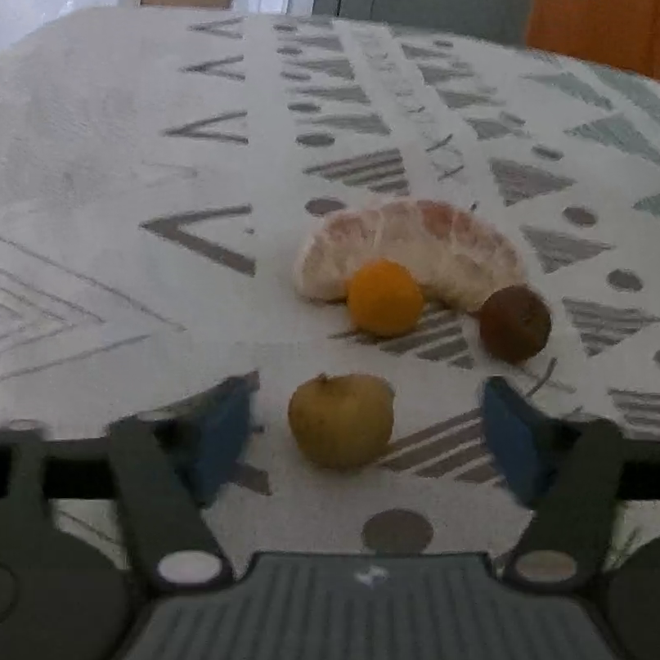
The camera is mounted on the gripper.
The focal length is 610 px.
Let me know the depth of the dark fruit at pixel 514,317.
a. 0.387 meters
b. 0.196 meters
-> b
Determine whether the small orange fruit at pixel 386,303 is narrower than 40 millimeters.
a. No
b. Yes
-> b
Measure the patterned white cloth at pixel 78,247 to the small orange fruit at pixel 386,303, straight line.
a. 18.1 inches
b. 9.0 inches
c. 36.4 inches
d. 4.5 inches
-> d
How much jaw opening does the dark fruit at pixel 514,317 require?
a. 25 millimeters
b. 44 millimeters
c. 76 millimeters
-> a
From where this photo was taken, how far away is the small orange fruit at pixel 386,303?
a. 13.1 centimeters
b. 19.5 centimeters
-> b
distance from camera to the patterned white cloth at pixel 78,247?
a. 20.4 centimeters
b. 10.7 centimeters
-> a
